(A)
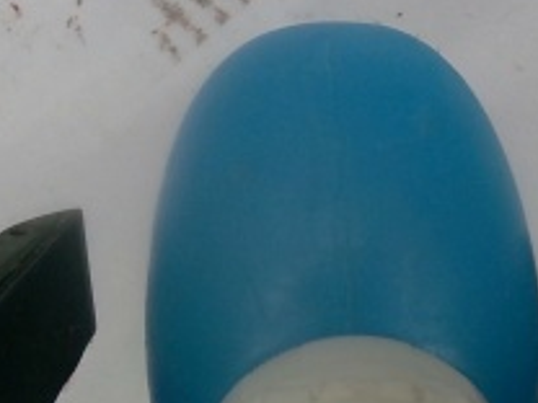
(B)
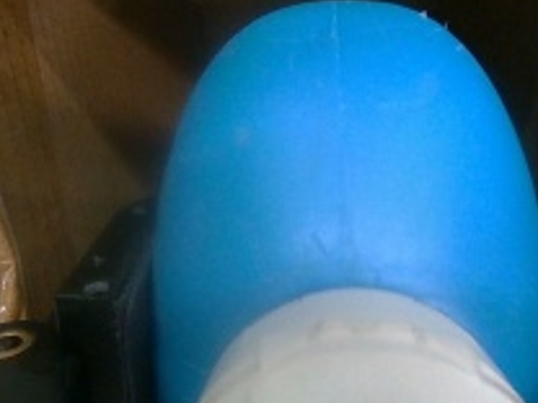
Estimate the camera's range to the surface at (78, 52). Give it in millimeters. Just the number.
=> 127
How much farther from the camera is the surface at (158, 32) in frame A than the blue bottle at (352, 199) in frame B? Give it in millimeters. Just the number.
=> 156
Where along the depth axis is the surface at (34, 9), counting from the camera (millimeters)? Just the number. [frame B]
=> 111
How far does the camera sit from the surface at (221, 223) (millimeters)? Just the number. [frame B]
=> 76
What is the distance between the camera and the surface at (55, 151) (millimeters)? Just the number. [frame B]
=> 107
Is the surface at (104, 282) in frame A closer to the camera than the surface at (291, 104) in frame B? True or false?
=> False
